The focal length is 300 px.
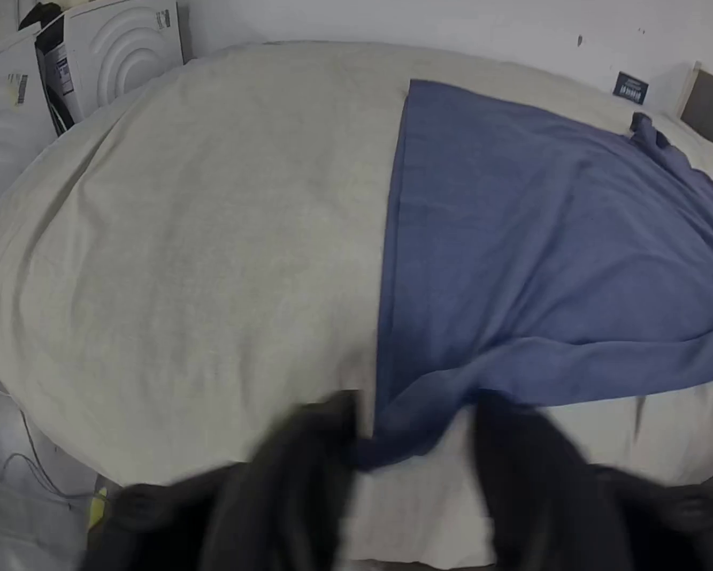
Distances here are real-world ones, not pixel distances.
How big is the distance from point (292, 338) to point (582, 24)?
135.9 cm

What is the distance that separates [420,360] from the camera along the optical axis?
0.151 meters

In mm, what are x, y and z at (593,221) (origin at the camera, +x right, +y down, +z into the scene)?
(203, -53, 203)

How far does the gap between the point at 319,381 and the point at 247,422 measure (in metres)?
0.041

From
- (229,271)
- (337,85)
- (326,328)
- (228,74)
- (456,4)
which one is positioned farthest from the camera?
(456,4)

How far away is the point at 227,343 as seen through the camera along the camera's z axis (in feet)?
0.520

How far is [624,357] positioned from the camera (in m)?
0.131

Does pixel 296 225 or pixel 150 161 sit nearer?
pixel 296 225

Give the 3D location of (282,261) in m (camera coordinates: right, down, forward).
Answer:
(-0.048, -0.015, 0.193)

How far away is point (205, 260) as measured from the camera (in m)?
0.195

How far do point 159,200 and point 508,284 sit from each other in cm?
30.0

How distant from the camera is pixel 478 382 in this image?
0.410ft

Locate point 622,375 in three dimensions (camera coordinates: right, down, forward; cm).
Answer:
(15.3, 5.8, 12.7)

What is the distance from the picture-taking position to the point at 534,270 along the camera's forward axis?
7.09 inches

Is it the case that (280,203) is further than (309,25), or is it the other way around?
(309,25)

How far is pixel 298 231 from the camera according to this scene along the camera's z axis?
20.9 cm

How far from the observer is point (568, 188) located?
0.771ft

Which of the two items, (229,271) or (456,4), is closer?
(229,271)

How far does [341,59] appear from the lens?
1.870 feet

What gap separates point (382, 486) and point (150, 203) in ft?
0.950

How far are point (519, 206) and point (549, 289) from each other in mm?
89

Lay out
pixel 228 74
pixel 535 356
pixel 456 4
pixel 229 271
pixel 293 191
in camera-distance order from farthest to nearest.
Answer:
pixel 456 4 → pixel 228 74 → pixel 293 191 → pixel 229 271 → pixel 535 356

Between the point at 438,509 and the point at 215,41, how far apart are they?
1552mm
